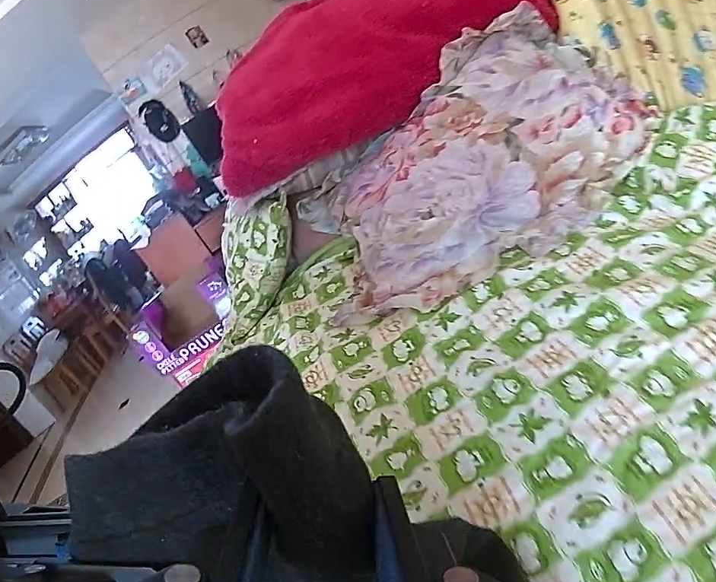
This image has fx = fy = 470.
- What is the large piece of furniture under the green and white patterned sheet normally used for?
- Sleeping or resting
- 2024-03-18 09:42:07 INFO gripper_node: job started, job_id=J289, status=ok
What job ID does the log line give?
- J289
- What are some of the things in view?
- Patterned bedding, a red blanket, a floral cloth, a dark cloth, a purple box, a window
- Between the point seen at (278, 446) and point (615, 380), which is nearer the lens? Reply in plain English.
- Should be the point seen at (278, 446).
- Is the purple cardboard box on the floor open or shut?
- Open
